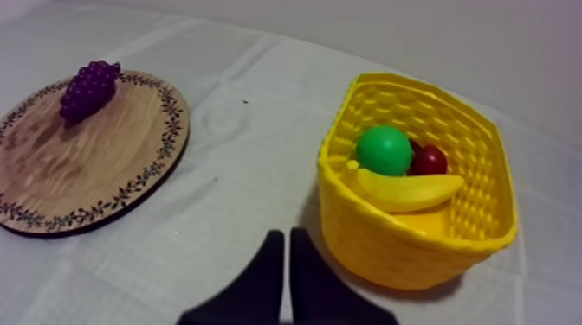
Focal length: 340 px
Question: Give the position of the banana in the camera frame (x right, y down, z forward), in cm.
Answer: (11.8, 3.1, 34.7)

